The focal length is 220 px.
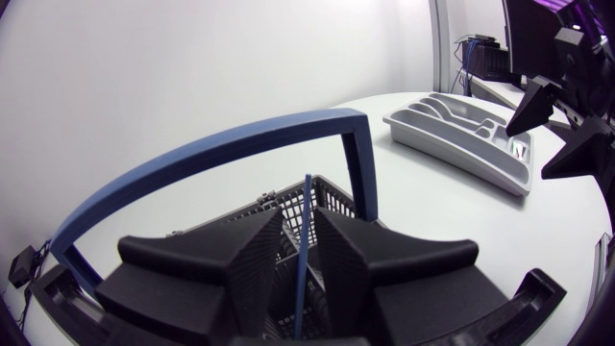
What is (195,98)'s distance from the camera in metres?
0.504

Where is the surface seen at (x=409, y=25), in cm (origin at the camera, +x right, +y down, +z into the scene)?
(54.7, -64.5, 82.5)

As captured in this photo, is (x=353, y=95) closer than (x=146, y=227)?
No

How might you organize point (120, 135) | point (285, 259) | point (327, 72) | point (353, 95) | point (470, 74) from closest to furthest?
point (285, 259) → point (120, 135) → point (327, 72) → point (353, 95) → point (470, 74)

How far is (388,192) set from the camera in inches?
13.31

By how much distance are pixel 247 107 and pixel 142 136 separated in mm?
304

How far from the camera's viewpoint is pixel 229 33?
48.3 cm

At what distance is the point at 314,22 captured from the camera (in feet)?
1.953

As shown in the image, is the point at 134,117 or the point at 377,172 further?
the point at 134,117

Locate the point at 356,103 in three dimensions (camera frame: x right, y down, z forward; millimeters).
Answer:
(201, -186, 724)

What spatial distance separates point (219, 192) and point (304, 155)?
7.97 inches

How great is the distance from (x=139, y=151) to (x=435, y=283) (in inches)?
24.38

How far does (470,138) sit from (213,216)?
1.747 feet

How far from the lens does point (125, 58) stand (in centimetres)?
35.8

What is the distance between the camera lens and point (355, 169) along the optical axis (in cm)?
13.3

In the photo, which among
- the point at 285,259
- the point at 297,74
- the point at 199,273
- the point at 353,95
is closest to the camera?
the point at 199,273

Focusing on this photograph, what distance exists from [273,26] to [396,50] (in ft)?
1.998

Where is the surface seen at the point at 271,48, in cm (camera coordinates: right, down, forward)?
(-7.7, -30.8, 56.3)

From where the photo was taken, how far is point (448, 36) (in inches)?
23.67

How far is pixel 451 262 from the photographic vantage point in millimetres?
36

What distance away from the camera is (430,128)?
43.4cm

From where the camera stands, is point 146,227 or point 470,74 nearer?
point 146,227

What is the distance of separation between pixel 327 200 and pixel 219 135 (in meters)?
0.151
